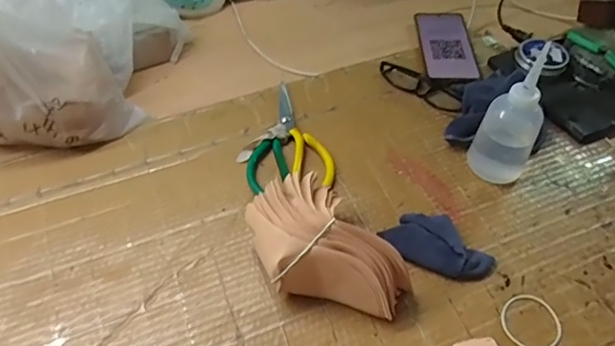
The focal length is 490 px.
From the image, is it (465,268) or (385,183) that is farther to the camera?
(385,183)

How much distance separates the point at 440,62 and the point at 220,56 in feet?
1.069

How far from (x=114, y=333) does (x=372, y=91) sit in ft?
1.438

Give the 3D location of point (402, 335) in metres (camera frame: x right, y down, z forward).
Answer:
(0.090, 0.155, 0.467)

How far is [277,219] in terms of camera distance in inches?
18.26

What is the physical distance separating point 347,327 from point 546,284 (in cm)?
20.9

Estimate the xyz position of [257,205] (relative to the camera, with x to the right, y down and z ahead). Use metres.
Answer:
(-0.050, 0.032, 0.488)

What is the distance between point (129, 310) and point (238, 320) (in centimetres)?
10.8

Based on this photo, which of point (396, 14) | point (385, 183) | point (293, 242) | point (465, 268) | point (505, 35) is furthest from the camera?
point (396, 14)

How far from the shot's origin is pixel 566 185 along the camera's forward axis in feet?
1.904

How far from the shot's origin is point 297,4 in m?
0.924

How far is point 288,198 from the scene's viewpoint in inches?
18.55

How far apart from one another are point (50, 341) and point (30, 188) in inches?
7.88

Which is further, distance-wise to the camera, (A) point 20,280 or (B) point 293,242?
(A) point 20,280

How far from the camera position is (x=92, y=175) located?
588mm

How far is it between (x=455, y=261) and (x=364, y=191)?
5.31 inches

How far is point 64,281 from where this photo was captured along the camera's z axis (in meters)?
0.497

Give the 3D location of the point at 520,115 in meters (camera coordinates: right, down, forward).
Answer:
(0.229, -0.062, 0.529)

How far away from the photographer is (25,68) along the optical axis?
52.5cm

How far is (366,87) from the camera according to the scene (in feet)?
2.259

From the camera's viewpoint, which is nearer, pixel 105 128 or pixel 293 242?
pixel 293 242

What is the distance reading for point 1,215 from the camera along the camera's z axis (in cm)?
54.8

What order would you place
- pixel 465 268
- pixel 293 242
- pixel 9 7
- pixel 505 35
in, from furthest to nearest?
pixel 505 35
pixel 9 7
pixel 465 268
pixel 293 242
